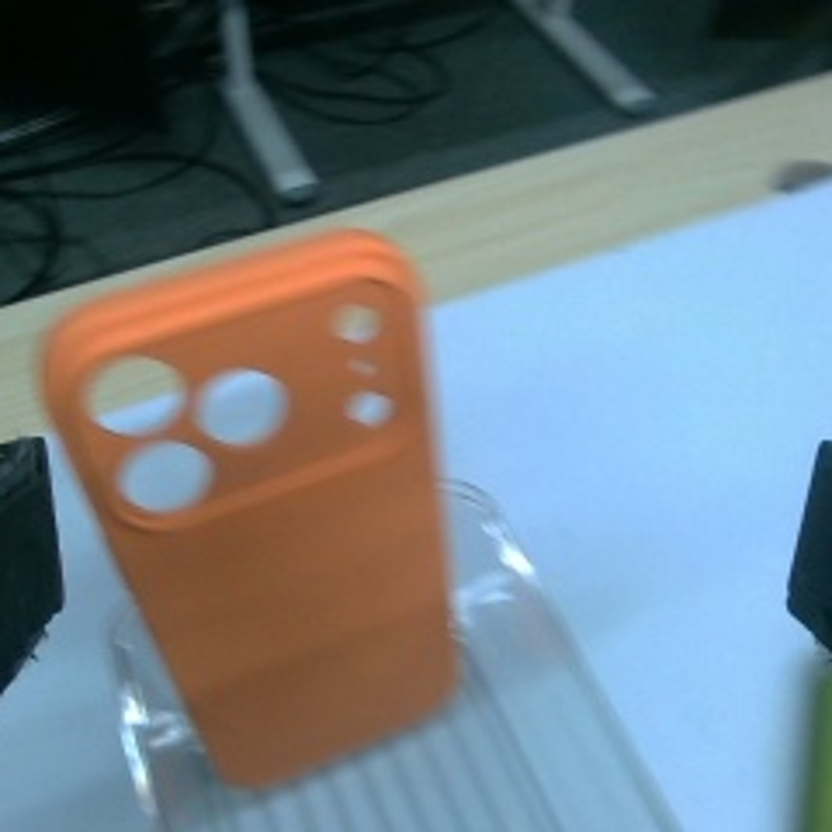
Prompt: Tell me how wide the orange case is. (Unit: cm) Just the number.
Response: 7.1

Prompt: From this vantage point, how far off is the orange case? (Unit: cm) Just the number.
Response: 17.3

